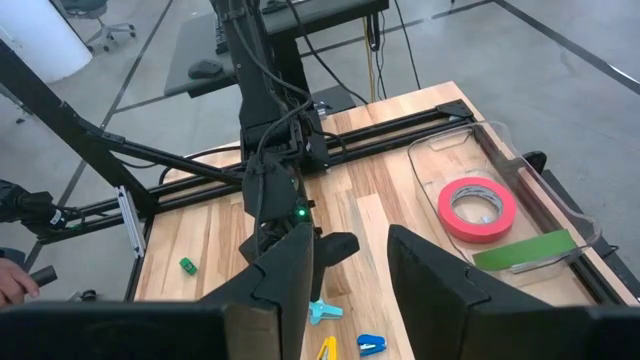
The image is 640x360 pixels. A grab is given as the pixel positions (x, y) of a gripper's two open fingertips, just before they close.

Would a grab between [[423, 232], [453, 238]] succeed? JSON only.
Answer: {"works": false, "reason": "finger_hits_object"}

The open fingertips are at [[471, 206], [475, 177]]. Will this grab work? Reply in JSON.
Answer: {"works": true}

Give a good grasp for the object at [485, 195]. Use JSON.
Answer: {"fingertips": [[432, 203], [460, 209]]}

